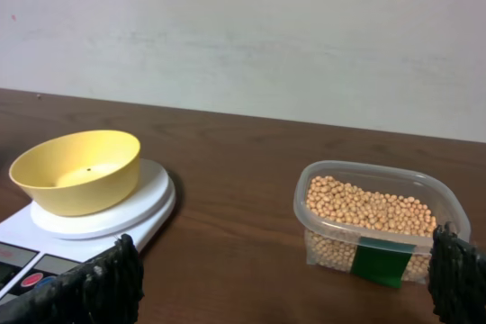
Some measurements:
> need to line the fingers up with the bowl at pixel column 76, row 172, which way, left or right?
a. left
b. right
a
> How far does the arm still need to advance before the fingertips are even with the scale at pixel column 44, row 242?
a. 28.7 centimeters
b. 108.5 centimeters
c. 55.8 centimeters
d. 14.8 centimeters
d
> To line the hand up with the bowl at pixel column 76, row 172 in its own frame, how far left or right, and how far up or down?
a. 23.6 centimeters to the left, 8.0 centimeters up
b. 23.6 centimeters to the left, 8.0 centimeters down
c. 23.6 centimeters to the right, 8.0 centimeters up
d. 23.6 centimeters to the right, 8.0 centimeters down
b
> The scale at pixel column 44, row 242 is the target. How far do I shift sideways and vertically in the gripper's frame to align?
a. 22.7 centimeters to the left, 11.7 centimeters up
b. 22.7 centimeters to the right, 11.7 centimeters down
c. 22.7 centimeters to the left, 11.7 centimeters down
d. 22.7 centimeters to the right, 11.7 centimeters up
c
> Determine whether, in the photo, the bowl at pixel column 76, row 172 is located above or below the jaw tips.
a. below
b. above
b
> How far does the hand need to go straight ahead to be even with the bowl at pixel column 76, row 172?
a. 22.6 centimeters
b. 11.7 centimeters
a
